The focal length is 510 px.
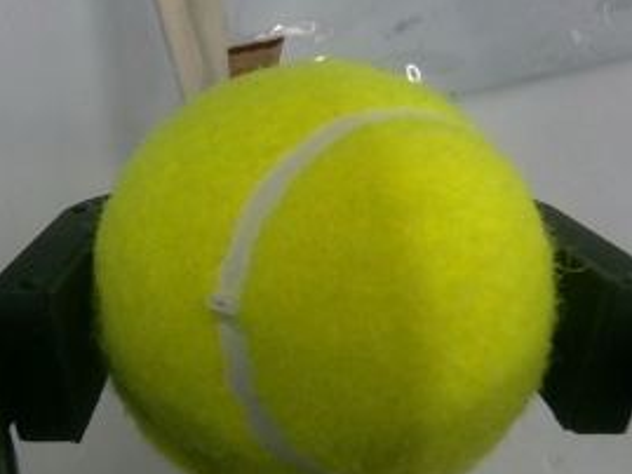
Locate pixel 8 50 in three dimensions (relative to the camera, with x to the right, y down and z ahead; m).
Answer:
(-0.123, -0.075, 0.193)

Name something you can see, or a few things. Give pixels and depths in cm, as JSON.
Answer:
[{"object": "ball", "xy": [323, 289], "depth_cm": 6.2}]

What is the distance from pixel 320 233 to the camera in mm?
62

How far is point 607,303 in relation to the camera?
7.8 centimetres

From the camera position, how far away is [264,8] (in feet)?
0.672

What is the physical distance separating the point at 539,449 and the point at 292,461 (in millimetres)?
149

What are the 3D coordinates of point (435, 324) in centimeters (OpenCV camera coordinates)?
(1.4, 1.1, 6.4)

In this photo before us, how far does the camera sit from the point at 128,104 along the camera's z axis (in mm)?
191

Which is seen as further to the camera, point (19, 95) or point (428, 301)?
point (19, 95)

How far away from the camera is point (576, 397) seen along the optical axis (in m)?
0.084

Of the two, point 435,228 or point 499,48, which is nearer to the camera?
point 435,228

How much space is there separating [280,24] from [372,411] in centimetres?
17.8

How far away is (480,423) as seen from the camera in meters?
0.068

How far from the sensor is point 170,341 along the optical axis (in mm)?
63

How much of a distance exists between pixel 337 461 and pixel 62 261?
0.161 feet

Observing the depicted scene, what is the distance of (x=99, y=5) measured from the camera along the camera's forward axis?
0.652 ft

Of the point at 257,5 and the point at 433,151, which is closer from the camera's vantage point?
the point at 433,151

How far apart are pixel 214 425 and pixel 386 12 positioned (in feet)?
0.615
